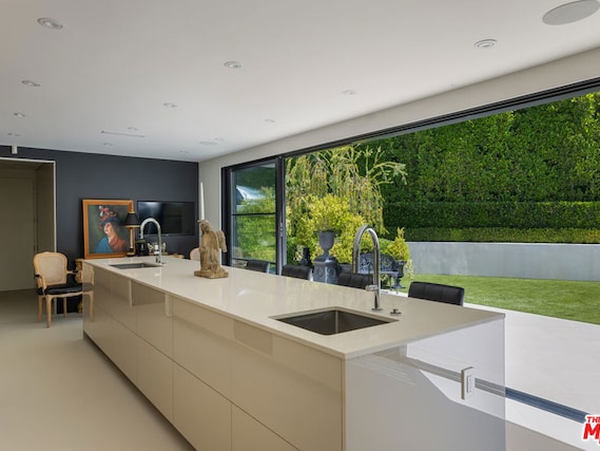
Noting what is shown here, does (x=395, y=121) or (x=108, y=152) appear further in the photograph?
(x=108, y=152)

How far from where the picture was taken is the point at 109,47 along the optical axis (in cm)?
280

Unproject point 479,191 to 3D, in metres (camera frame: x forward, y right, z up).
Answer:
(9.94, 4.16, 0.78)

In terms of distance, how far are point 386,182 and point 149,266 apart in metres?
6.54

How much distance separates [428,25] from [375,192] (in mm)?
6382

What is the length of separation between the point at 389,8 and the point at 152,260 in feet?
12.0

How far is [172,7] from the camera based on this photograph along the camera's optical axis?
91.4 inches

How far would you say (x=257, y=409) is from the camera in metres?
1.77

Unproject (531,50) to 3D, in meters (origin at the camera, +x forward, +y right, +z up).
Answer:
(2.94, 1.59, 1.20)

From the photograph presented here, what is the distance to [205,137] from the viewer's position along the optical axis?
5.79 m

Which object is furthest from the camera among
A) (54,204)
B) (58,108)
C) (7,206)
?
(7,206)

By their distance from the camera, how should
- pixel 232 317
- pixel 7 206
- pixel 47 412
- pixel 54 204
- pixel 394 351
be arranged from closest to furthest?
pixel 394 351 → pixel 232 317 → pixel 47 412 → pixel 54 204 → pixel 7 206

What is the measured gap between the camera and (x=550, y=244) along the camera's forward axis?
8408 mm

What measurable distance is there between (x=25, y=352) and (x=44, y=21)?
357cm

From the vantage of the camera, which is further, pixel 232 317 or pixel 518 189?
pixel 518 189

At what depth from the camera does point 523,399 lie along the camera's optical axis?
3267 millimetres

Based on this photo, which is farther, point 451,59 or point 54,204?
point 54,204

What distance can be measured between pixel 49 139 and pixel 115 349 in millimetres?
3528

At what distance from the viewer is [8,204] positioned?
8528 mm

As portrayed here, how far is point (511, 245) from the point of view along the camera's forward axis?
8855mm

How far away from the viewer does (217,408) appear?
2.09 m

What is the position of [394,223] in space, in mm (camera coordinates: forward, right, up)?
(10394, 2308, 50)

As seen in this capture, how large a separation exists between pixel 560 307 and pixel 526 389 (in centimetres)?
521
